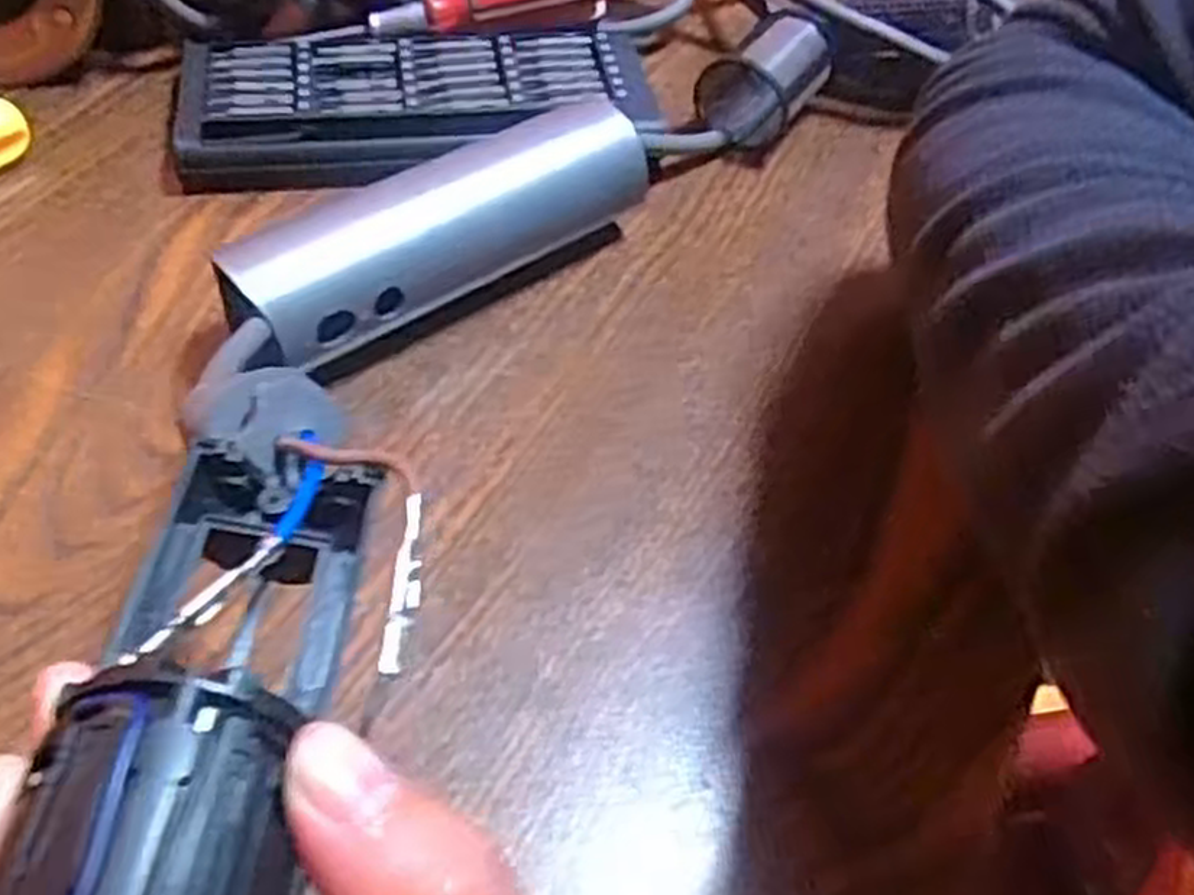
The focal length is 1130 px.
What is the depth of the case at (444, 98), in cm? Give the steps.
Edge pixels: (170, 123), (655, 101)
Physical size ~ 16.5 cm
Size in pixels = sqrt((655 - 170)**2 + (123 - 101)**2) = 485 px
Depth = focal length * physical size / size in pixels = 1130 * 16.5 / 485 = 38.4 cm
